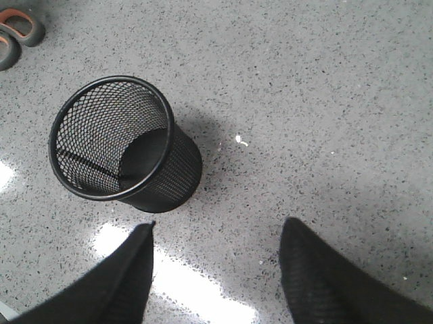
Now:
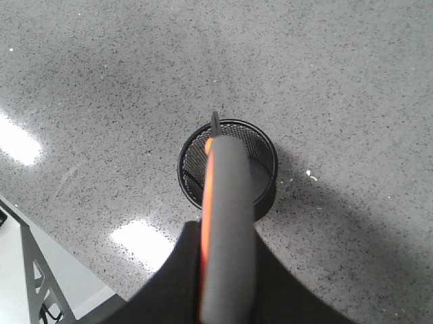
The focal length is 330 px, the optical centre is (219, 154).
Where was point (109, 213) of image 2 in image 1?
[7, 222]
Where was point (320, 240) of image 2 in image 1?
[258, 215]
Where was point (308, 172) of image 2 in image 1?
[237, 137]
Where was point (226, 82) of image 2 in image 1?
[135, 47]
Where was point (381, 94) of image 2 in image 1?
[313, 35]
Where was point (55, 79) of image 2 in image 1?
out of view
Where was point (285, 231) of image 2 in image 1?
[216, 211]
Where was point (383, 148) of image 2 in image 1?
[320, 96]
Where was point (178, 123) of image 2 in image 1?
hidden
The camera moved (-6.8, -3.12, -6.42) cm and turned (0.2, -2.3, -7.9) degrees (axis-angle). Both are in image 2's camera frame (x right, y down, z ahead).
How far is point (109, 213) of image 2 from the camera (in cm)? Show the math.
In image 1: (7, 222)
Lens distortion: small
With the camera's turn undone = (7, 222) rotated by (-0.2, 2.3, 7.9) degrees = (18, 193)
Parallax in x = 18 - 109 = -91 px
Pixels from centre = 18 - 219 = -201 px
Depth = (focal length × move right - pixels from centre × move ahead) / parallax = (330 × (-6.8) - (-201) × (-6.42)) / (-91) = (-2244 - 1290.42) / (-91) = -3534.42 / (-91) = 38.8 cm
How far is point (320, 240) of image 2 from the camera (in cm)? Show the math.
In image 1: (258, 215)
Lens distortion: small
With the camera's turn undone = (258, 215) rotated by (-0.2, 2.3, 7.9) degrees = (263, 222)
Parallax in x = 263 - 320 = -57 px
Pixels from centre = 263 - 219 = 44 px
Depth = (focal length × move right - pixels from centre × move ahead) / parallax = (330 × (-6.8) - 44 × (-6.42)) / (-57) = (-2244 - (-282.48)) / (-57) = -1961.52 / (-57) = 34.4 cm
